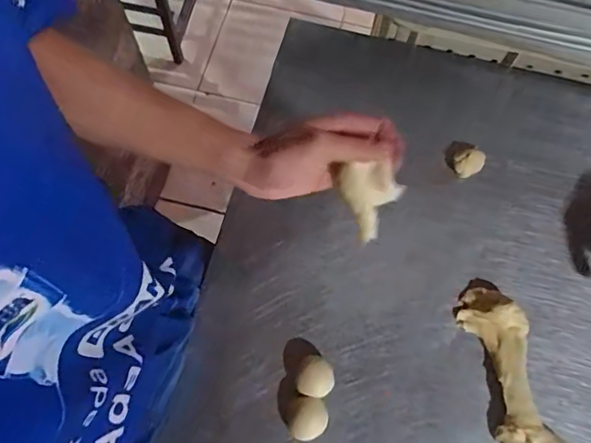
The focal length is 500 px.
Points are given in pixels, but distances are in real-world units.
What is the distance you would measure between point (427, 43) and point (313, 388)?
494 millimetres

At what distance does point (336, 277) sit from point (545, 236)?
0.26 metres

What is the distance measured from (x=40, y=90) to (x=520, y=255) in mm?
530

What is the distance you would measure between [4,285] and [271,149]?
22.5 centimetres

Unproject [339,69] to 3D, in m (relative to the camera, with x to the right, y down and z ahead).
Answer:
(0.063, -0.218, 0.710)

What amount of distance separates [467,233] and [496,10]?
0.850 ft

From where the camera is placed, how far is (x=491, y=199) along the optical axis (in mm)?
617

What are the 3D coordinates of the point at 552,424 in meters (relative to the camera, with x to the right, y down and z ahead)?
(0.277, 0.219, 0.538)

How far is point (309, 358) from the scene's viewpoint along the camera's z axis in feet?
1.75

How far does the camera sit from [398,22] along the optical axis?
0.67 meters

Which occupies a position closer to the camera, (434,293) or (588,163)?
(434,293)

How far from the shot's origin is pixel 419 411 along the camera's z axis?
0.54m

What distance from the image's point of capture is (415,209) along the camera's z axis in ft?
1.99

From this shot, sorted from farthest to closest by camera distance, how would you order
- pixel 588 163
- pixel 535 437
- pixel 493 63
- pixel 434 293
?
pixel 493 63, pixel 588 163, pixel 434 293, pixel 535 437

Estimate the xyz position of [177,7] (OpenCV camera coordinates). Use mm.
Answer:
(-423, -767, 1763)

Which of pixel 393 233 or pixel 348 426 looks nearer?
pixel 348 426

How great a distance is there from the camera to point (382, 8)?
61.5 centimetres

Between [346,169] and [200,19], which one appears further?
[200,19]

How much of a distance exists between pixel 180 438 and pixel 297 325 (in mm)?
168

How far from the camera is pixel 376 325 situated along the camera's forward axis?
56.6 centimetres

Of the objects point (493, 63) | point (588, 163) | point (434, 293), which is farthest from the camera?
point (493, 63)

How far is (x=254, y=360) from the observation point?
0.55 m

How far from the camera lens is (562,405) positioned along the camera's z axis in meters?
0.55
